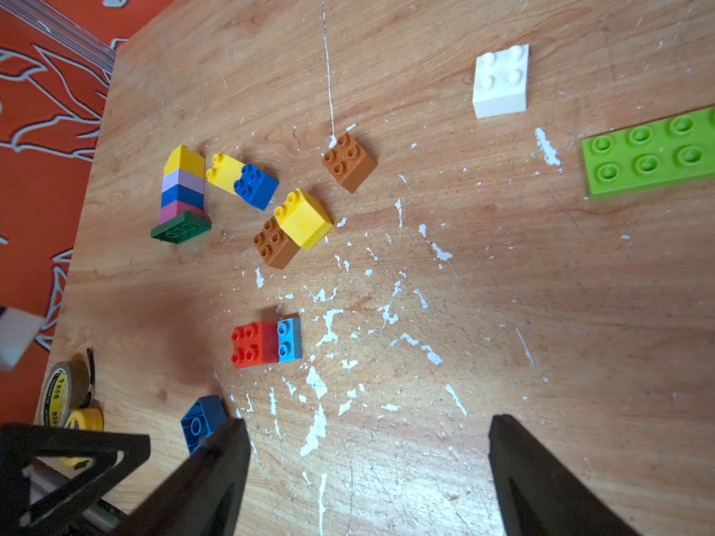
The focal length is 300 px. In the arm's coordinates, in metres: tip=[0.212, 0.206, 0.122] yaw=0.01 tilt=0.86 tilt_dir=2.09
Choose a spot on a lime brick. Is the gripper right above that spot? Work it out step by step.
Lime brick: at (697, 146)
Where the gripper would land: (455, 390)
Offset right in the image ≈ 0.127 m
Offset up in the image ≈ 0.113 m
Image right, in the arm's axes = (cos(yaw), sin(yaw)) = (cos(0.01), sin(0.01)) = (1.000, 0.010)
Image up, in the arm's axes = (-sin(yaw), cos(yaw)) = (-0.010, 1.000)
Move = offset right · image right + offset up · image up = 0.127 · (1.000, 0.010) + 0.113 · (-0.010, 1.000) = (0.126, 0.114) m
New position = tip + move = (0.212, 0.206) + (0.126, 0.114) = (0.338, 0.320) m
Distance to move = √(0.126² + 0.114²) = 0.170 m
Lined up (within 0.02 m)? 0.170 ≥ 0.02, so no
